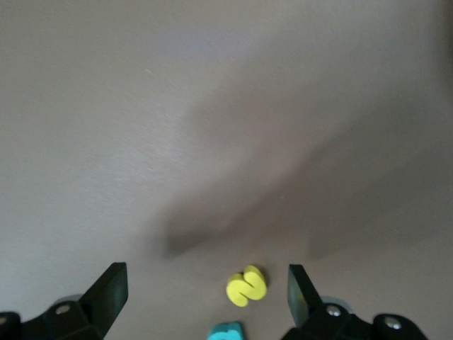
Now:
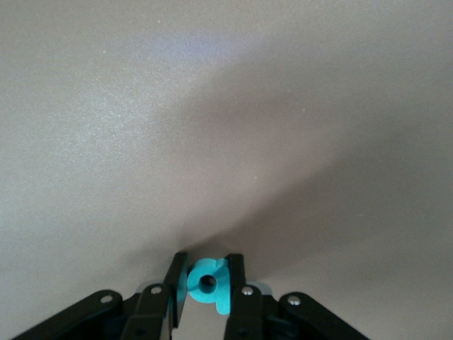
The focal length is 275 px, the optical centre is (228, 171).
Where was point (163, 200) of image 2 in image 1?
[182, 283]
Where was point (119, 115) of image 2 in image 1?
[137, 223]
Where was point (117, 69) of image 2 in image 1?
[130, 190]
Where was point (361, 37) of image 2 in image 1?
[318, 135]
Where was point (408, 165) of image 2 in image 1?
[380, 227]
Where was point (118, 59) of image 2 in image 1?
[130, 182]
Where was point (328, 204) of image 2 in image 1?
[317, 268]
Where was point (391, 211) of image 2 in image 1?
[373, 266]
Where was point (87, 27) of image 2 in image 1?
[103, 162]
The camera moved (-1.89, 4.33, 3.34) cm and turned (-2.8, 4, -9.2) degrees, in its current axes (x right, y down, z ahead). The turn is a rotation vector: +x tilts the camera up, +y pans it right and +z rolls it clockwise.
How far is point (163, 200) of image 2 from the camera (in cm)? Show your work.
Match in image 1: (182, 283)
Lens distortion: small
Without the rotation = (182, 283) rotated by (2.8, -4, 9.2) degrees = (147, 259)
Disparity in y = 259 - 200 = 59 px
Pixels from centre = 259 - 171 = 88 px
Depth = (focal length * move down - pixels from centre * move ahead) / disparity = (275 * 4.33 - 88 * 3.34) / 59 = (1190.75 - 293.92) / 59 = 896.83 / 59 = 15.2 cm
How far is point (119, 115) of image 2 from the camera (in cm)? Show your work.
Match in image 1: (137, 223)
Lens distortion: small
Without the rotation = (137, 223) rotated by (2.8, -4, 9.2) degrees = (110, 193)
Disparity in y = 193 - 115 = 78 px
Pixels from centre = 193 - 171 = 22 px
Depth = (focal length * move down - pixels from centre * move ahead) / disparity = (275 * 4.33 - 22 * 3.34) / 78 = (1190.75 - 73.48) / 78 = 1117.27 / 78 = 14.3 cm
